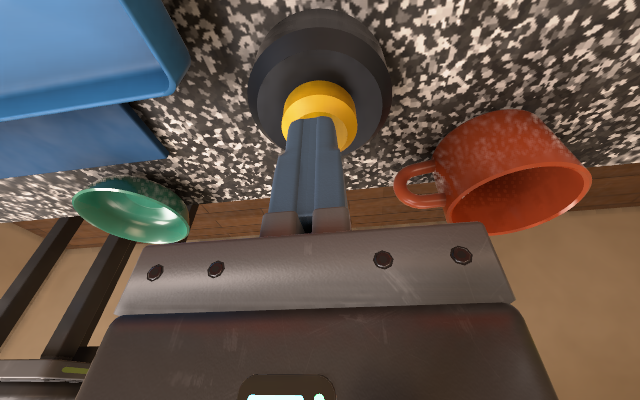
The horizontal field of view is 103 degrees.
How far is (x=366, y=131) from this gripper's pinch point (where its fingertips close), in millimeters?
55

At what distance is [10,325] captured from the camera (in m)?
0.40

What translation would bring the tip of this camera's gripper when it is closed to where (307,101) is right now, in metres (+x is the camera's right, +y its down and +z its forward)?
(-0.005, -0.026, 0.006)

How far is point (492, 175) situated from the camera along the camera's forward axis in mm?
164

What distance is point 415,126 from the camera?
20.7 centimetres

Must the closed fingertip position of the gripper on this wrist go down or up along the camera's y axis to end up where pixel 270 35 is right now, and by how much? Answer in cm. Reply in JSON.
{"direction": "up", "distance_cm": 6.7}

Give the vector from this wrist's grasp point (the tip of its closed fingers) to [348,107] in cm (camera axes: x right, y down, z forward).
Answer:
(1.7, -2.4, 1.0)

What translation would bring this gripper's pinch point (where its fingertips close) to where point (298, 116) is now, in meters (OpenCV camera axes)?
(-0.010, -0.019, 0.009)

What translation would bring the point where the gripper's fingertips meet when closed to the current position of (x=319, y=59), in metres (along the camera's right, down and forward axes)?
(0.001, -0.047, 0.004)

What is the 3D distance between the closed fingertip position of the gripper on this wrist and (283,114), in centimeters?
3.4

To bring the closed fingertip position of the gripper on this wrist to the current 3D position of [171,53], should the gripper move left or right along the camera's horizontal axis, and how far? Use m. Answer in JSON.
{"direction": "left", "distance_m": 0.076}

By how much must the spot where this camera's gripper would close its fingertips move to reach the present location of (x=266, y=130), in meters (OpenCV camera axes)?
(-0.034, -0.020, 0.040)

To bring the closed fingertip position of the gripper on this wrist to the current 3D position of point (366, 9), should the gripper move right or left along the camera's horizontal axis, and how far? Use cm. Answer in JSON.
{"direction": "right", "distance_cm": 2.7}

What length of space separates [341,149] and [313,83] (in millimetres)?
40

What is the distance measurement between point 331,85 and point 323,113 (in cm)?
1.8

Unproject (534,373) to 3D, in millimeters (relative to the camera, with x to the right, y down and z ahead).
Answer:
(37, 30, 45)

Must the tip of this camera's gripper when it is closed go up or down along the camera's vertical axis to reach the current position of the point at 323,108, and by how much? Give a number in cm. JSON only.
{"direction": "up", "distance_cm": 2.2}

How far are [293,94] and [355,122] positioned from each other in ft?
0.12

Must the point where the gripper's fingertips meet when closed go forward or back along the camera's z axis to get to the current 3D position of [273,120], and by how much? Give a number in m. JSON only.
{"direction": "forward", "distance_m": 0.034}

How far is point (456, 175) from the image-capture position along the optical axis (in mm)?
188
